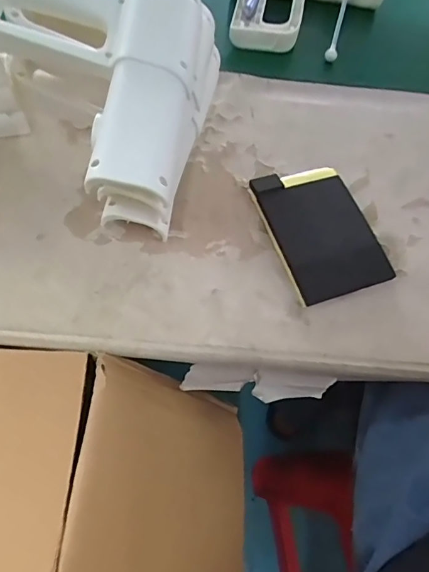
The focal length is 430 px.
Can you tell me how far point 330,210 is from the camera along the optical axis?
0.422 meters

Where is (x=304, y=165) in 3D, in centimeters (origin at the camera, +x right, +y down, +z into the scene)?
(9.5, -12.8, 46.0)

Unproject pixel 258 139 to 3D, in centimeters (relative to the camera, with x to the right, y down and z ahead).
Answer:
(4.8, -15.8, 46.9)

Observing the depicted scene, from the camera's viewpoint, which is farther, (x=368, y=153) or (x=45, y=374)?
(x=368, y=153)

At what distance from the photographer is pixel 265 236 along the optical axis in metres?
0.417

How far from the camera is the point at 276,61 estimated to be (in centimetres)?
56.8

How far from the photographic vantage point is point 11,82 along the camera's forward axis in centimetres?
40.5

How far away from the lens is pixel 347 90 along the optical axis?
1.701 feet

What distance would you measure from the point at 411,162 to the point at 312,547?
31.63 inches

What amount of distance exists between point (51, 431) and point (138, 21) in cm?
33.6

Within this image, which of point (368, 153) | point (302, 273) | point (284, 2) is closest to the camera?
point (302, 273)

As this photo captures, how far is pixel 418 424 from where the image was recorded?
46.7cm

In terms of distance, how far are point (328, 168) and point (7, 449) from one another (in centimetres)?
39.0

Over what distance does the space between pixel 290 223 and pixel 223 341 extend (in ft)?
0.434

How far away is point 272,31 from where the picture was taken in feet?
1.739

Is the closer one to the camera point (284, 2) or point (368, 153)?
point (368, 153)

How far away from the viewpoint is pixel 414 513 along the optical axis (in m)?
0.418

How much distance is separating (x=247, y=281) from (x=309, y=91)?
0.262 meters

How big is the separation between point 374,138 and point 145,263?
0.287 m

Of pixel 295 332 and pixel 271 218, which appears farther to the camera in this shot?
pixel 271 218

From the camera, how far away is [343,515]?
0.649 meters

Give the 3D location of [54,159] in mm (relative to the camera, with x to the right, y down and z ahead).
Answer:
(-160, -127, 431)

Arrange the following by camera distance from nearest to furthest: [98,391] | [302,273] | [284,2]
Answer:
[98,391] → [302,273] → [284,2]
